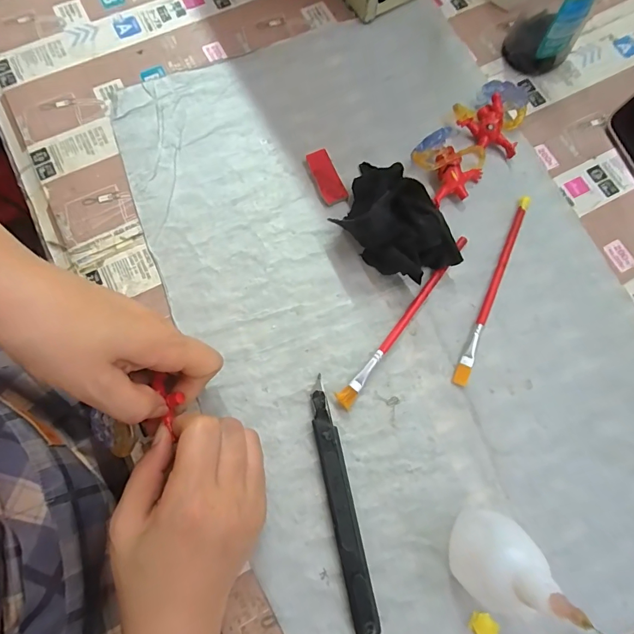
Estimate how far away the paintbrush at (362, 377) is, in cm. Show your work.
Edge pixels: (461, 236), (341, 408)
Actual size parallel to the image plane ≈ 14.6 cm
Size in the image = √((461 − 341)² + (408 − 236)²) = 210 px
Focal length ≈ 400 px
Depth = focal length × actual size ÷ size in the image = 400 × 14.6 ÷ 210 = 27.8 cm
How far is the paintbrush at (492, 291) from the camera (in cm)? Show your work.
Edge pixels: (523, 196), (458, 385)
Actual size parallel to the image plane ≈ 14.4 cm
Size in the image = √((523 − 458)² + (385 − 196)²) = 200 px
Depth = focal length × actual size ÷ size in the image = 400 × 14.4 ÷ 200 = 28.8 cm
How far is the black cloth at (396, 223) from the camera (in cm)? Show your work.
Edge pixels: (360, 163), (449, 266)
Actual size parallel to the image plane ≈ 9.6 cm
Size in the image = √((449 − 360)² + (266 − 163)²) = 136 px
Depth = focal length × actual size ÷ size in the image = 400 × 9.6 ÷ 136 = 28.2 cm
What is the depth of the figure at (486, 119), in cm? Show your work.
Edge pixels: (508, 81), (508, 159)
Actual size parallel to the image plane ≈ 6.2 cm
Size in the image = 159 − 81 = 78 px
Depth = focal length × actual size ÷ size in the image = 400 × 6.2 ÷ 78 = 31.8 cm
